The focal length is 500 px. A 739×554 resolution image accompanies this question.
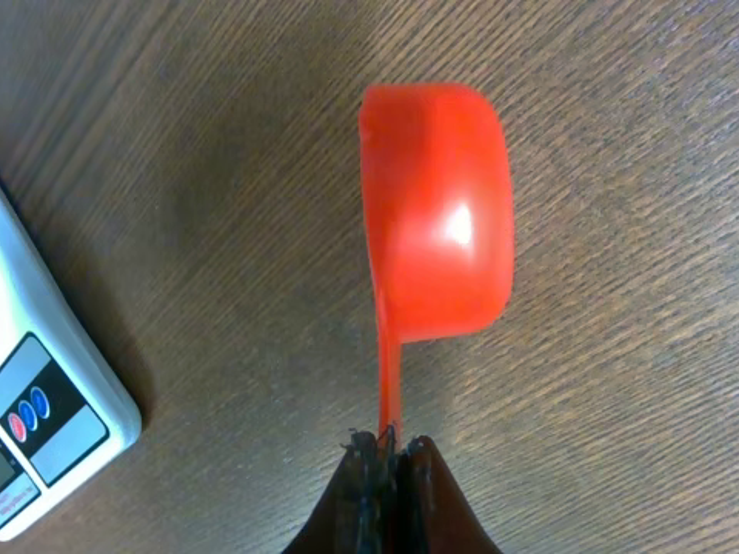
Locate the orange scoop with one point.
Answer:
[434,208]

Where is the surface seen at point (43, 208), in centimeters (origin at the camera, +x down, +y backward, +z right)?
(-3.1, -23.5, -14.7)

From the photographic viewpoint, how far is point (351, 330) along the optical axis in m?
0.168

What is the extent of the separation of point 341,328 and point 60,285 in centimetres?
15.1

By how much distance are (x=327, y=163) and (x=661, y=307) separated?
0.105 meters

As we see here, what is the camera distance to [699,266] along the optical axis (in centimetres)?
11.6

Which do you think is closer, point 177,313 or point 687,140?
point 687,140

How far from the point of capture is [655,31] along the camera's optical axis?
0.112 m

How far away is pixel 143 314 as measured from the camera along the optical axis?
21.6 centimetres

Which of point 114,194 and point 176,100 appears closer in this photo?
point 176,100

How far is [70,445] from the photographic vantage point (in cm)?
23.1

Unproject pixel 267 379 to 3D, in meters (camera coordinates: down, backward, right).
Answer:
(0.038, -0.190, -0.038)

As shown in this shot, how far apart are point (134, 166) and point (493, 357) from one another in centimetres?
15.6

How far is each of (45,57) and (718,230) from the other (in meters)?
0.254

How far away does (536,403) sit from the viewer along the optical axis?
14.2 cm

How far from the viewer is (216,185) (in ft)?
0.604

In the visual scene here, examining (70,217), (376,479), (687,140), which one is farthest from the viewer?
(70,217)

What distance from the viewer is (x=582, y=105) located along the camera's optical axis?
122mm
